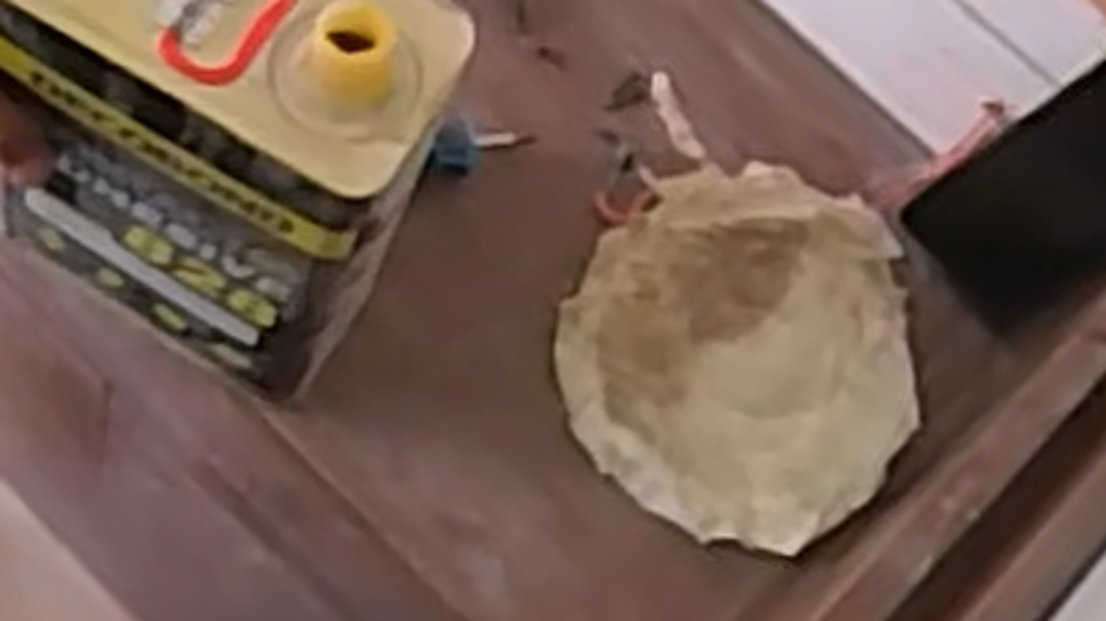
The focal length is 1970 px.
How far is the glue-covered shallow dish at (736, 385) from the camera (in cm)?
91.4
